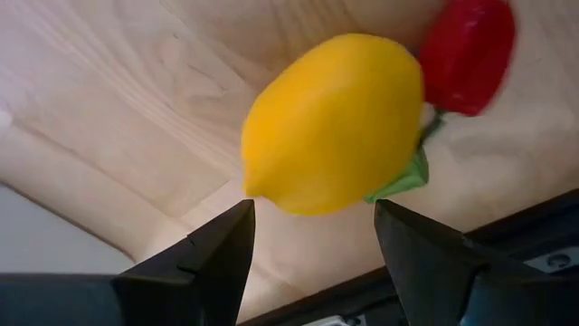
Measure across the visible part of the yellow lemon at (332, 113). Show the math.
Real size ≈ 6.0 cm
Edge pixels: (332, 39), (332, 211)
Apparent size = 211 − 39 = 172 px
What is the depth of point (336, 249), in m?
0.185
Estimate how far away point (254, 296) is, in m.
0.225
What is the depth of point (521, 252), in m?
0.151
